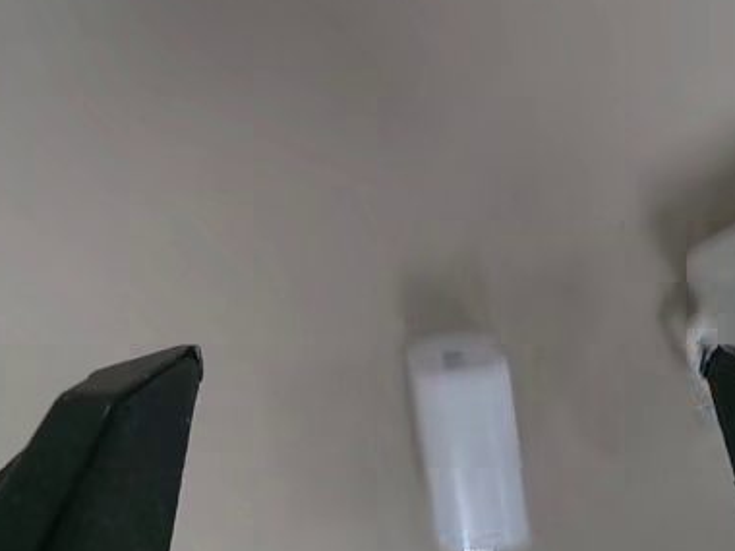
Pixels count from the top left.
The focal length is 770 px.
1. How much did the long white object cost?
Can't tell from the photo.
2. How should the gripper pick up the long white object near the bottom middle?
Grip it gently across its narrow sides.
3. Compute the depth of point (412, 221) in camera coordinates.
approx. 203 mm
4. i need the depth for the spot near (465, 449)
approx. 180 mm
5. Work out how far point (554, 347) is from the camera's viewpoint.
approx. 208 mm
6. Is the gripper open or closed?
It's open.
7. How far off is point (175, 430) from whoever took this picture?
approx. 93 mm
